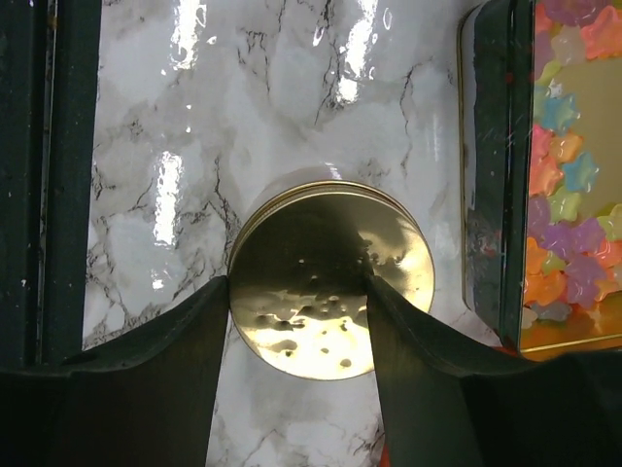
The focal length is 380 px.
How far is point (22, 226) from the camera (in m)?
0.197
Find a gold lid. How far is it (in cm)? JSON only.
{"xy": [303, 255], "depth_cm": 14.3}
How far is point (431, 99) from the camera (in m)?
0.195
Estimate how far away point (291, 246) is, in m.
0.141
